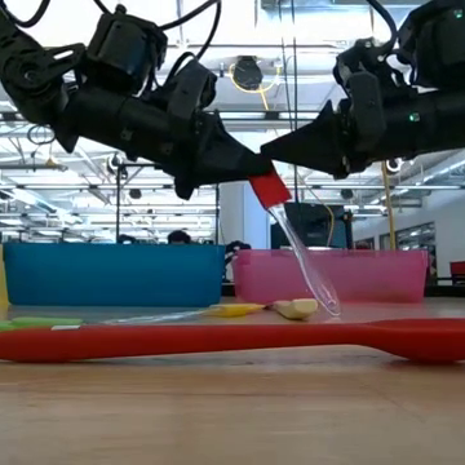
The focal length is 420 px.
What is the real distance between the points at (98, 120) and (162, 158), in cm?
7.2
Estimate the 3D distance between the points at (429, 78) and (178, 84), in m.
0.251
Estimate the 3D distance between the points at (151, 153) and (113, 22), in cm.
14.5
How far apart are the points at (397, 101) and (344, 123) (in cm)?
5.4
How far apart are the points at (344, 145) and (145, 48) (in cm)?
22.2
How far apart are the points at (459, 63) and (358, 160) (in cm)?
11.6
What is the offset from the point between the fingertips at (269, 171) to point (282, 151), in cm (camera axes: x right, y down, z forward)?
1.1, -1.7, -1.0
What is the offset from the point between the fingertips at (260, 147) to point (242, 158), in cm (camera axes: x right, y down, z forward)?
-2.0, 1.3, -1.6
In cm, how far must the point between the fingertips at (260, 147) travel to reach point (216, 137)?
4.7
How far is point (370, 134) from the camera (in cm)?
31.8
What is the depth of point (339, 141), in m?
0.373
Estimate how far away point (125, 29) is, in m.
0.423
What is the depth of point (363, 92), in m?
0.316
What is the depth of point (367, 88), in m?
0.316
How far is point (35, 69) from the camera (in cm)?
39.4
